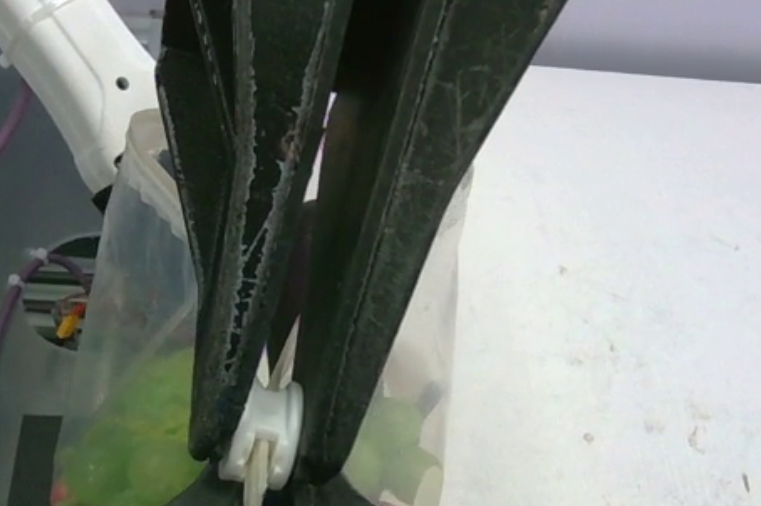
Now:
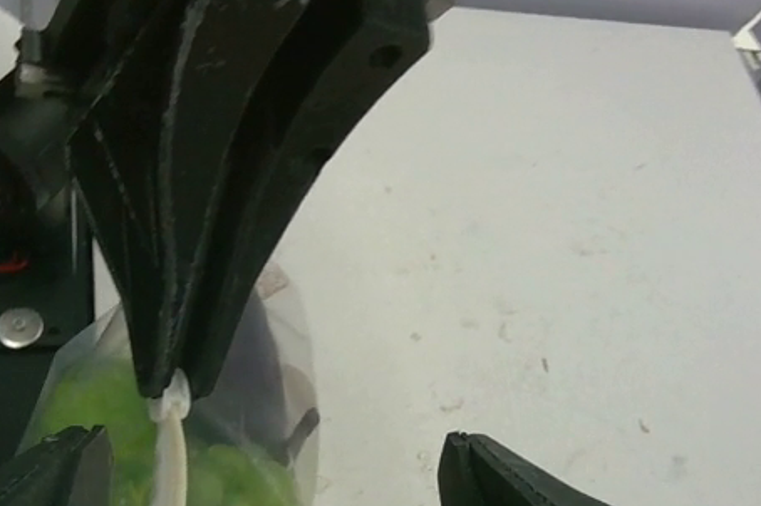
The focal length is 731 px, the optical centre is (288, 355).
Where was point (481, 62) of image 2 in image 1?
[674, 134]
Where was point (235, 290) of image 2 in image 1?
moved
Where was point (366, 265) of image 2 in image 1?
[534, 353]
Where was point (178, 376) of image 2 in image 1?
moved
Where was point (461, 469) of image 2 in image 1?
on the gripper
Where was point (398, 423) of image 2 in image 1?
out of view
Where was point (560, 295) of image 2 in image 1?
out of view
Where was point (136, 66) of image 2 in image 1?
moved
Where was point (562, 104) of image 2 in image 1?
out of view
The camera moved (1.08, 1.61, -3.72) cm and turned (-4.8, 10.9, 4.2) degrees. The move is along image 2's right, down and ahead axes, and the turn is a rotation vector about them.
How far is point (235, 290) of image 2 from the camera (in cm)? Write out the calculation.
In image 1: it moved, so can't triangulate
Depth by eye ≈ 20.2 cm
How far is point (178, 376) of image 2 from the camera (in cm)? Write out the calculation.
In image 1: it moved, so can't triangulate
Depth by eye ≈ 21.3 cm
